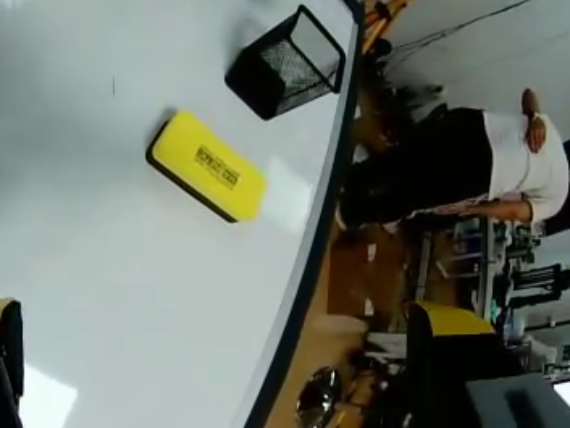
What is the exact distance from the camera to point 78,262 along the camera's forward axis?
8.34 inches

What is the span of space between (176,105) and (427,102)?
296.8 cm

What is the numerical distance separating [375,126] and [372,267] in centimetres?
123.1

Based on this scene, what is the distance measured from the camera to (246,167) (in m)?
0.305

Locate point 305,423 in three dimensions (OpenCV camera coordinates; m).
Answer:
(0.160, 1.070, 1.503)

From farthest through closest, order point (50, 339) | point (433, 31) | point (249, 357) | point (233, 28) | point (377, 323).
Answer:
1. point (433, 31)
2. point (377, 323)
3. point (233, 28)
4. point (249, 357)
5. point (50, 339)

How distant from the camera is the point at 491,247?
1661mm

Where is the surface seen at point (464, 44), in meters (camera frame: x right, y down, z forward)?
(1.507, -1.239, 2.207)

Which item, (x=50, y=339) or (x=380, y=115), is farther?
(x=380, y=115)

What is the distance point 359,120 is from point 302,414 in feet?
6.030

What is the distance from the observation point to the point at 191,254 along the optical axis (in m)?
0.285

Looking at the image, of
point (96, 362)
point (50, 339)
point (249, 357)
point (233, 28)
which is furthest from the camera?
point (233, 28)

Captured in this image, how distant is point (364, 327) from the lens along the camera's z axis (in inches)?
76.38

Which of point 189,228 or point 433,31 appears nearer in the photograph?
point 189,228

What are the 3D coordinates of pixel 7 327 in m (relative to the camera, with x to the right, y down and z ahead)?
(-0.068, 0.033, 0.063)

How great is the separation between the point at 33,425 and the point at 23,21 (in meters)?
0.325

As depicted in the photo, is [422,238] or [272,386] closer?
[272,386]

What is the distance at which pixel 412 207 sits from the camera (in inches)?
59.88

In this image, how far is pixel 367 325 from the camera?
1.973 m

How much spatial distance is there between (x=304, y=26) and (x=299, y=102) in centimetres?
8.2

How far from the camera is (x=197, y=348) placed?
0.907 ft

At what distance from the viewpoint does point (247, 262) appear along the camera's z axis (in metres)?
0.330

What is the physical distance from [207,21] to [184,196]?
207 millimetres
